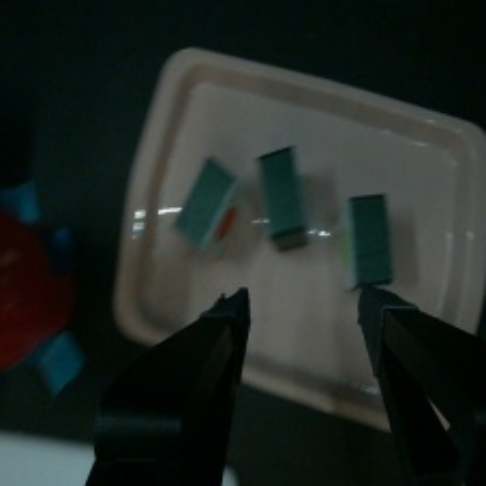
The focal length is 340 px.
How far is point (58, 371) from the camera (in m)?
0.253
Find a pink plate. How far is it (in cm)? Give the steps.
Location: (418, 170)
Opposite edges: (128, 186), (483, 293)
Size in the image = √((483 − 128)² + (293 − 186)²) = 371 px
True size ≈ 26.5 cm
Depth = focal length × true size ÷ size in the image = 340 × 26.5 ÷ 371 = 24.3 cm
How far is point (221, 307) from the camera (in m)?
0.124
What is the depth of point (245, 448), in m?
0.240
